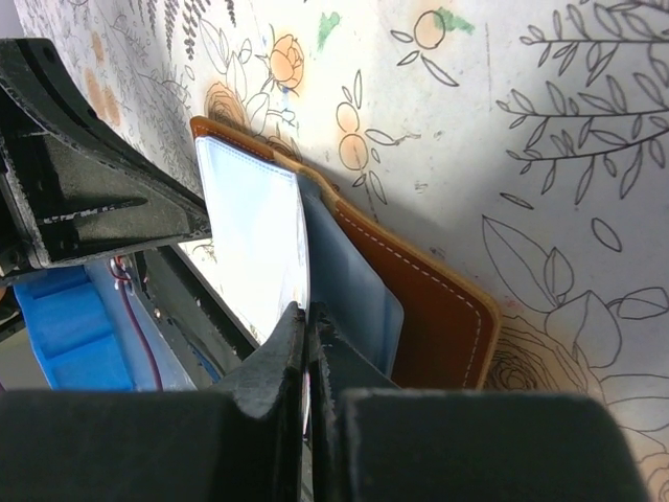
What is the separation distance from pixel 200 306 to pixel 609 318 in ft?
0.86

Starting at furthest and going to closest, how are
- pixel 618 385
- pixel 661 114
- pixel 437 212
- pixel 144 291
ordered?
pixel 144 291 > pixel 437 212 > pixel 618 385 > pixel 661 114

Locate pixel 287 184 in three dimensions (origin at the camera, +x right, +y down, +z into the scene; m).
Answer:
(-0.016, -0.023, 0.158)

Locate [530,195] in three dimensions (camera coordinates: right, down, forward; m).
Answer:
(0.041, -0.012, 0.098)

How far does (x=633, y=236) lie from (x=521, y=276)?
0.085 ft

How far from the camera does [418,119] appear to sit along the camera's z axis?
0.11 m

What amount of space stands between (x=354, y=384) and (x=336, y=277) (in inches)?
2.71

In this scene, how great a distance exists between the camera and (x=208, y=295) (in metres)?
0.31

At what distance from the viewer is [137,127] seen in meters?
0.29

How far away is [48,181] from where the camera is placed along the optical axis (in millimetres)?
205

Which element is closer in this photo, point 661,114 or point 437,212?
point 661,114

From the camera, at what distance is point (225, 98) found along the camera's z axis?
18.5 centimetres

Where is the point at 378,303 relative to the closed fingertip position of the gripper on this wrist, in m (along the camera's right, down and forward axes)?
(0.022, -0.004, -0.011)

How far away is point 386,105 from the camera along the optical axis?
0.12 meters

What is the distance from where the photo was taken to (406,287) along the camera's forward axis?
132mm

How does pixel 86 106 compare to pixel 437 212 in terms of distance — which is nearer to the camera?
pixel 437 212

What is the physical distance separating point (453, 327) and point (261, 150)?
9.7cm

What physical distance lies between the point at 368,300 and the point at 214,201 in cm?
9.7

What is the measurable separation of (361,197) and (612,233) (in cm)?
7.0

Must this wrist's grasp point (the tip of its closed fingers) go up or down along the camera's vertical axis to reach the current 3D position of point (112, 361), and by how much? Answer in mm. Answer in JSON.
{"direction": "down", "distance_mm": 164}

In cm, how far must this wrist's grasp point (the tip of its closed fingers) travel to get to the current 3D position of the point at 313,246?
2.3

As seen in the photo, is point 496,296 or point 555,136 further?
point 496,296

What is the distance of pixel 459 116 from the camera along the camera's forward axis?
10.4cm

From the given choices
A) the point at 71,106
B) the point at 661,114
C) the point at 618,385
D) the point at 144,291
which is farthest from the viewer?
the point at 144,291

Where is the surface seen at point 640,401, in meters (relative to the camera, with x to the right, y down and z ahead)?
(0.062, 0.031, 0.095)

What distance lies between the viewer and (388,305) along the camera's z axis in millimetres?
135

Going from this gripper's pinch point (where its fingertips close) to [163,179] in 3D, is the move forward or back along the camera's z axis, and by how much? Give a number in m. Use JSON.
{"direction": "forward", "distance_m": 0.068}
